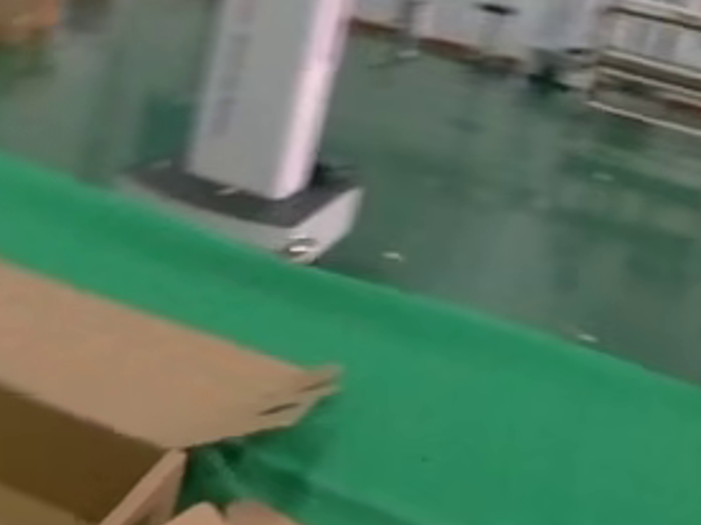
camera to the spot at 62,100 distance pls 421.3 centimetres
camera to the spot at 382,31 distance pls 627.2 centimetres
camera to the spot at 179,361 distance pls 62.1 centimetres
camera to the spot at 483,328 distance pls 80.4 centimetres
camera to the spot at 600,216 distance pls 423.6 centimetres
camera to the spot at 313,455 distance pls 57.7 centimetres
